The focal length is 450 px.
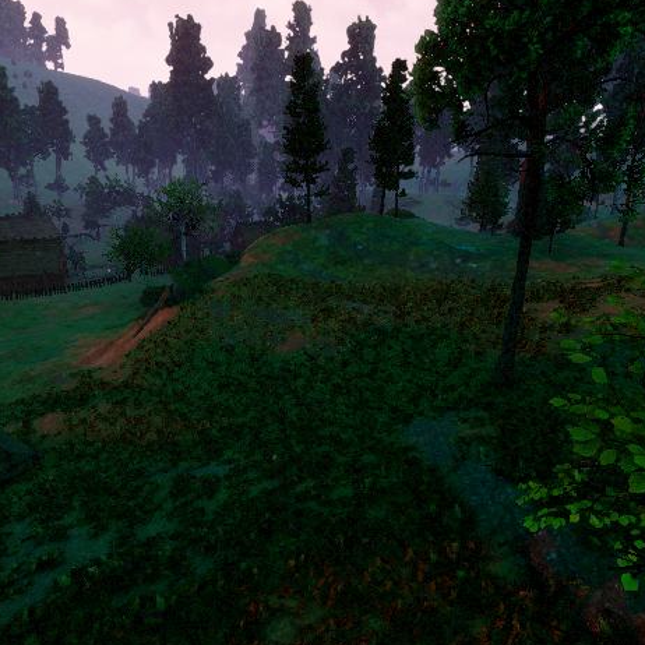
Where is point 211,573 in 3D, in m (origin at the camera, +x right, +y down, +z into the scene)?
(-2.47, 5.62, 10.63)

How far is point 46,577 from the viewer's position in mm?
12549

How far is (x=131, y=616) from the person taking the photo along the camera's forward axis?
9700 mm

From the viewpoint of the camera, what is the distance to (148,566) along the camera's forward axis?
12.1 m

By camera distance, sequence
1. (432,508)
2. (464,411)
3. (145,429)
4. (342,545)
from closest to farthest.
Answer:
(342,545)
(432,508)
(464,411)
(145,429)

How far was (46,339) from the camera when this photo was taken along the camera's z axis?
49.1 m

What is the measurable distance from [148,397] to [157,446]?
18.1ft

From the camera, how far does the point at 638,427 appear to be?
263cm

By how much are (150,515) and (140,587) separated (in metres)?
4.87

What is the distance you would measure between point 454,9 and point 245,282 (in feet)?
88.7

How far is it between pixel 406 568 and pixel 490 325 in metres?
18.0

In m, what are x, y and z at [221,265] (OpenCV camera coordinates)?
(-9.13, -5.26, 41.13)

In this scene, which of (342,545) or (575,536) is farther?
(342,545)

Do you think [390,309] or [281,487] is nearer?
[281,487]

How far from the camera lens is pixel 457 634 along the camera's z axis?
8184mm

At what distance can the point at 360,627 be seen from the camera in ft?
28.0

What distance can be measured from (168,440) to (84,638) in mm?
13992

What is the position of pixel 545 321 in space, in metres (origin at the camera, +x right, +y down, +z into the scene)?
(12.80, -0.07, 24.95)

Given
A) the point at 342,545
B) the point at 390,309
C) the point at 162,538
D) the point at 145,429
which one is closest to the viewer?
the point at 342,545

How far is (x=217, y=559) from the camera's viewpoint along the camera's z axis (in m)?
11.6

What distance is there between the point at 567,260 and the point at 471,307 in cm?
1800

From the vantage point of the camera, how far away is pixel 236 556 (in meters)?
11.3

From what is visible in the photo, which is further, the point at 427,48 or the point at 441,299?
the point at 441,299
